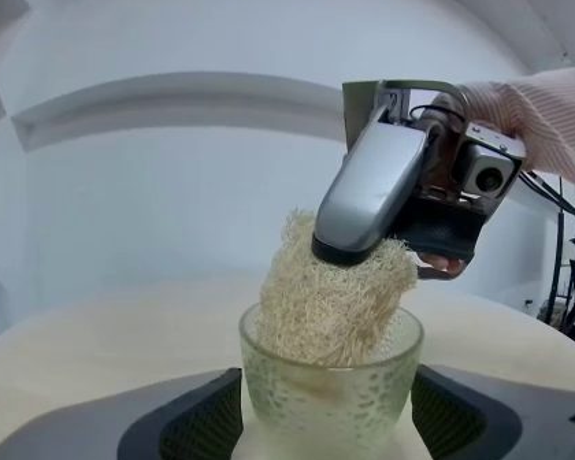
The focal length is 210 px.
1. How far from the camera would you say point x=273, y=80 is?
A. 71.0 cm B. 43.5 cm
A
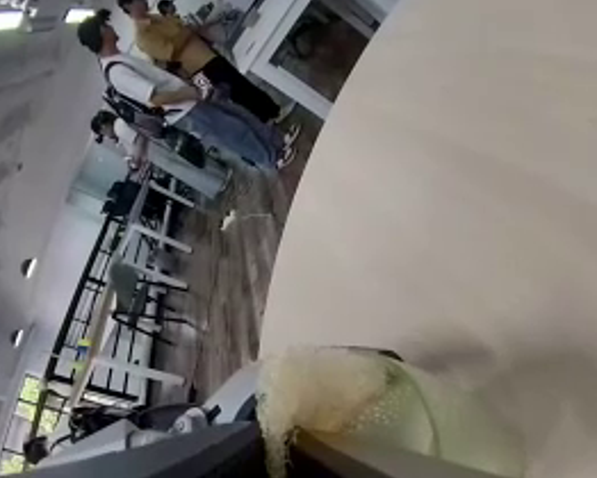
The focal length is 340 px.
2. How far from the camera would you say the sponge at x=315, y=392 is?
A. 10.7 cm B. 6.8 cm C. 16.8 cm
A
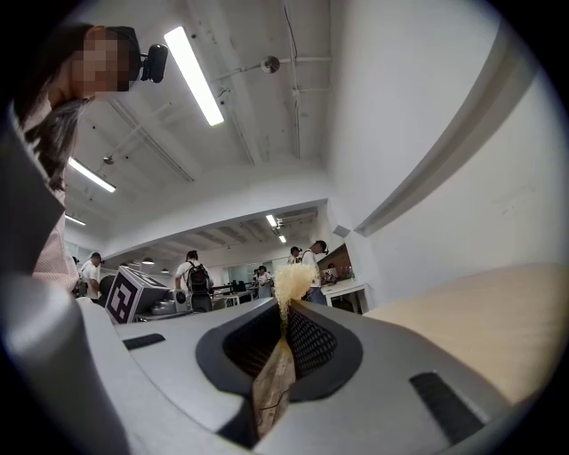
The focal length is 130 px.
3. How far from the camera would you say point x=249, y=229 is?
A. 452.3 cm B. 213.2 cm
A
